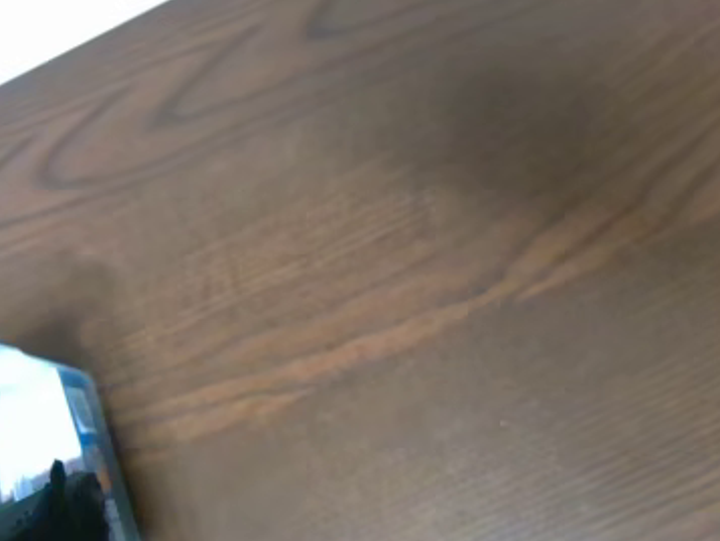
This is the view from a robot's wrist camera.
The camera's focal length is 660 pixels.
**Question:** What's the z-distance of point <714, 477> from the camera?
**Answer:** 337 millimeters.

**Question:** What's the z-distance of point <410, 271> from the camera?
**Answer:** 427 millimeters.

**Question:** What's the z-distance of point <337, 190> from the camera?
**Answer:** 461 millimeters.

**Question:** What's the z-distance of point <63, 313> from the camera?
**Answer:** 498 millimeters.

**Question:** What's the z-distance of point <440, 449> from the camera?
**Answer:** 388 millimeters.

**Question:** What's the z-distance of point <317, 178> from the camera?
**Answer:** 468 millimeters.

